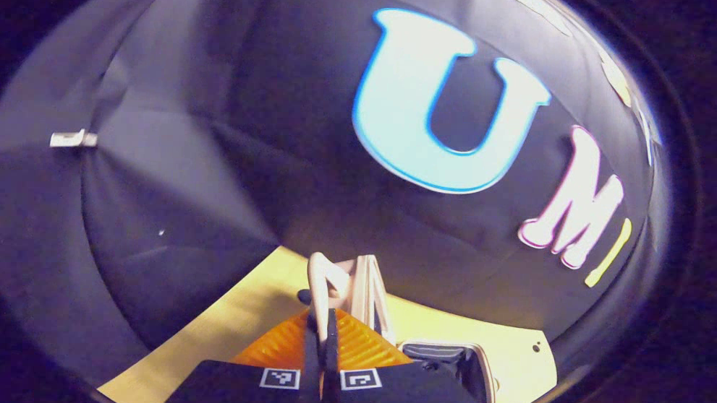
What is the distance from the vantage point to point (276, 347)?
0.079m

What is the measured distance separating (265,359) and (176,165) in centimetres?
43.2

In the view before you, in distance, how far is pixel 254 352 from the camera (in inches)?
2.86

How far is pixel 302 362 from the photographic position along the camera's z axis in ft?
0.227

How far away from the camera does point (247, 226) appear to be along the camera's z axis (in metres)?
0.476

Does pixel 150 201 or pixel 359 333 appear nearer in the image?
pixel 359 333

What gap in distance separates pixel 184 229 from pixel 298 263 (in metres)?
0.282

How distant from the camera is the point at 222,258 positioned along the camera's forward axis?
18.21 inches

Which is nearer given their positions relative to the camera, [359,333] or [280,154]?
[359,333]

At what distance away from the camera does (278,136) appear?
0.399 meters

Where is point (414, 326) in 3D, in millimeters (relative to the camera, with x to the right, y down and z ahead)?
(146, 337, 470)

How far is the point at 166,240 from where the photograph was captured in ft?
1.197

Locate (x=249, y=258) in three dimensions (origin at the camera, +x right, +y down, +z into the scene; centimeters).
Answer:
(-26.1, 15.9, 50.1)

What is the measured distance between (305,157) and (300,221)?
156 mm

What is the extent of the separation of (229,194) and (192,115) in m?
0.205

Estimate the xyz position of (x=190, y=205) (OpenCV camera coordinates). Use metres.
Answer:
(-0.336, 0.009, 0.378)

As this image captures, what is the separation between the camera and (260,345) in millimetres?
79

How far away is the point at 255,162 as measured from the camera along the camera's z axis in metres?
0.423

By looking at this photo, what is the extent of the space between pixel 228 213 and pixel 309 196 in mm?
185

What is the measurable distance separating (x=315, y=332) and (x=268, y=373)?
4.2 cm
